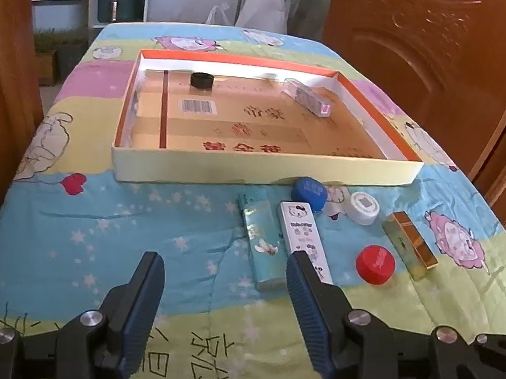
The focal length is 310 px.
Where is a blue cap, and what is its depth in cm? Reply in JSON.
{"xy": [309, 193], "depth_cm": 24.3}
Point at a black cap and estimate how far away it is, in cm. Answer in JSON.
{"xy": [202, 79], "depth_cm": 36.5}
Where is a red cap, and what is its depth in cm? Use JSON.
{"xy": [376, 265], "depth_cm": 19.6}
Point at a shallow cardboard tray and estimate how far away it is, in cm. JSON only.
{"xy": [261, 170], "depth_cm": 24.8}
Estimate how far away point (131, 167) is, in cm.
22.4
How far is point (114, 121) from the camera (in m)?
0.29
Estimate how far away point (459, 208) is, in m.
0.28
